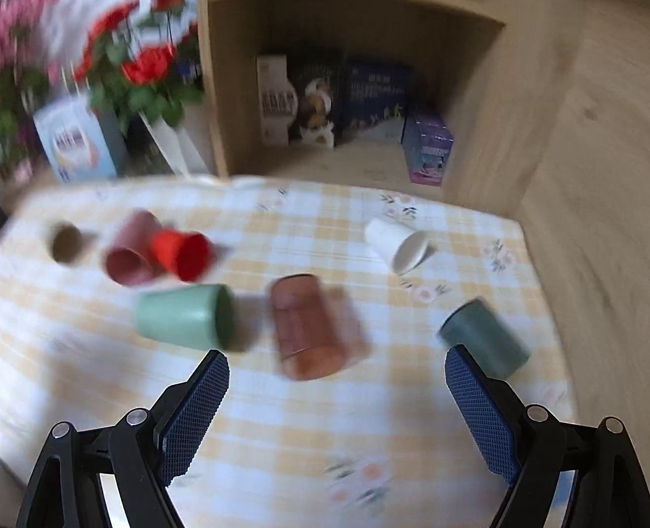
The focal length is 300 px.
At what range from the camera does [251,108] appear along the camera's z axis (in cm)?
56.0

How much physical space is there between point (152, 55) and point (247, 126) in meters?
0.278

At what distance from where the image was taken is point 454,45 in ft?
1.509

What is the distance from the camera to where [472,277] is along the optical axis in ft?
1.311

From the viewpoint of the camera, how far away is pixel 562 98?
0.308 metres

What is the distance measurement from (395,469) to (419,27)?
2.703 ft

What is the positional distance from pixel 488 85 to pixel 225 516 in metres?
0.625

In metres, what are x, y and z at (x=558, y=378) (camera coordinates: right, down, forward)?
(0.306, 0.147, 0.288)

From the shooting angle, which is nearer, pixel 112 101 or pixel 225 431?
pixel 225 431

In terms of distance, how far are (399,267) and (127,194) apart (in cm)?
53.9

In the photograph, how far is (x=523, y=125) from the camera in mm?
365

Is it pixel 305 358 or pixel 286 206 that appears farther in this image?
pixel 286 206

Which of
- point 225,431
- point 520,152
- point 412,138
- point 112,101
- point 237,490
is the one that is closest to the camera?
point 237,490

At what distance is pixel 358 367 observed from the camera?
308 millimetres

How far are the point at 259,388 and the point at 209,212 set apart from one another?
12.07 inches

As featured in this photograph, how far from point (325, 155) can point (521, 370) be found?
1.857 feet

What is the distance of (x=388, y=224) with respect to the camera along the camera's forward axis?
0.386m

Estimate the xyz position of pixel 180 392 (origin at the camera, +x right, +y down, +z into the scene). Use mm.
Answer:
(-46, 40, 82)

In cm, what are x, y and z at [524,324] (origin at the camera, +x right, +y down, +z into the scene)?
(27.3, 8.1, 34.5)

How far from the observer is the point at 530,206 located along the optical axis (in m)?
0.436

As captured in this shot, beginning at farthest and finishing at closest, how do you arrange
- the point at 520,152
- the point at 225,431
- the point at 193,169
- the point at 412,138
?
the point at 412,138 → the point at 193,169 → the point at 520,152 → the point at 225,431

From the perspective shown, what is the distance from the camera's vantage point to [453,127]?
1.671 ft

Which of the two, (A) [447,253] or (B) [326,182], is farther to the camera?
(B) [326,182]
